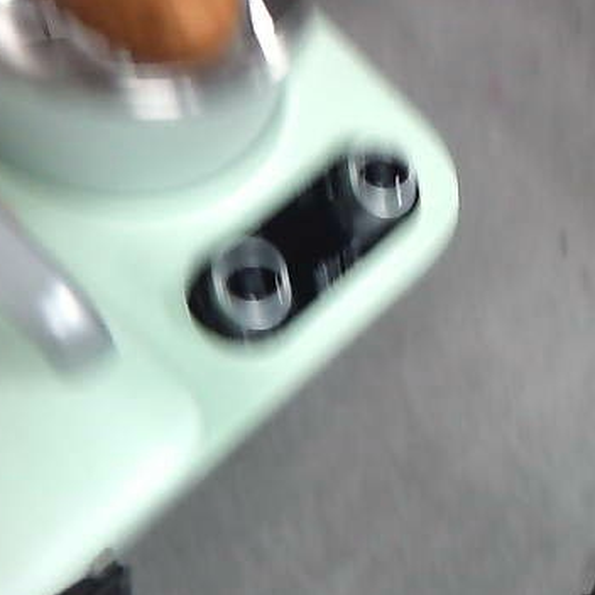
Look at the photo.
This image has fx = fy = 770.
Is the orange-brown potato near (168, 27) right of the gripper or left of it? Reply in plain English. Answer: To bring the tool in line with the orange-brown potato near (168, 27), nudge it left.
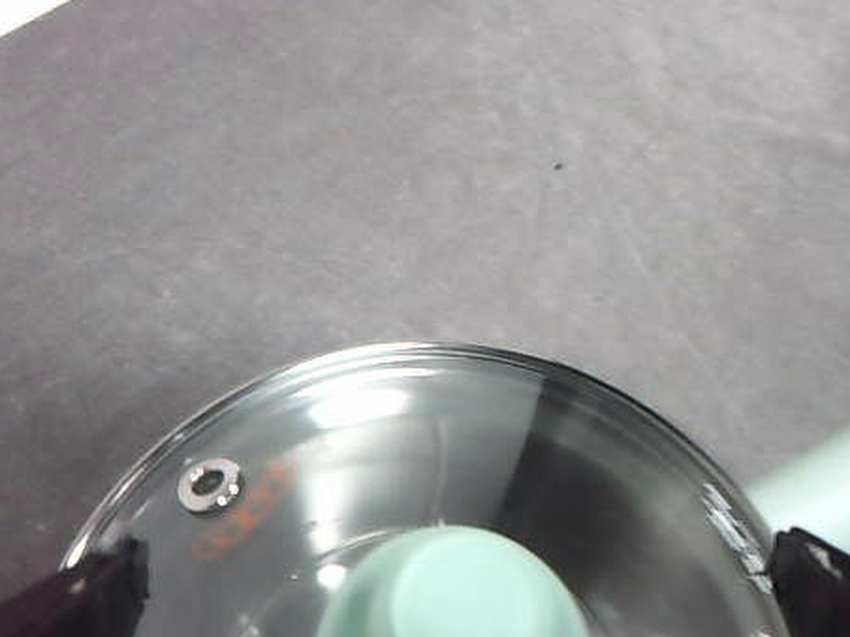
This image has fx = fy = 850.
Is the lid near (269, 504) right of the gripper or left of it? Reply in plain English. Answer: To bring the tool in line with the lid near (269, 504), nudge it left.
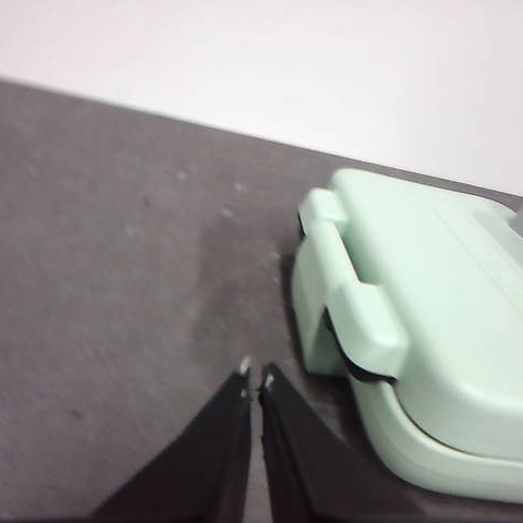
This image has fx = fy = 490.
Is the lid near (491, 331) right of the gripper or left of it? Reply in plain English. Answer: To bring the tool in line with the lid near (491, 331), nudge it right.
